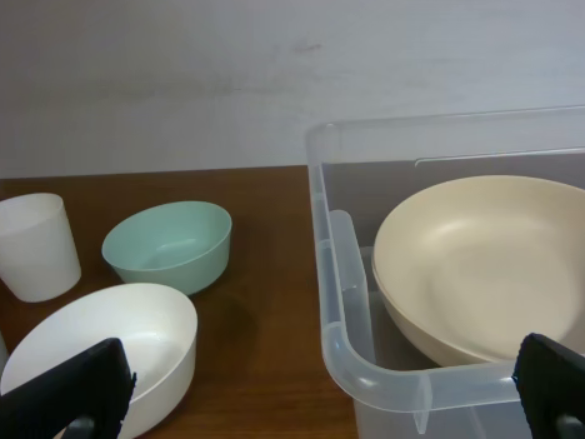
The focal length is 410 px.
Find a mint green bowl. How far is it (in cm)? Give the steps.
Pixel: (166, 247)
Edge pixels: (110, 231), (228, 254)
Apparent span = √((228 − 110)² + (254 − 231)²) = 120 px
Physical span ≈ 11.7 cm
Distance from the camera = focal length × physical span / apparent span = 410 × 11.7 / 120 = 40.0 cm
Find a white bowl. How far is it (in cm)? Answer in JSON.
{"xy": [514, 257], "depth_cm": 35.3}
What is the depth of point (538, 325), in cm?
29.6
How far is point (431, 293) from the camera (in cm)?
32.4
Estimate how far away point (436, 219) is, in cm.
36.3
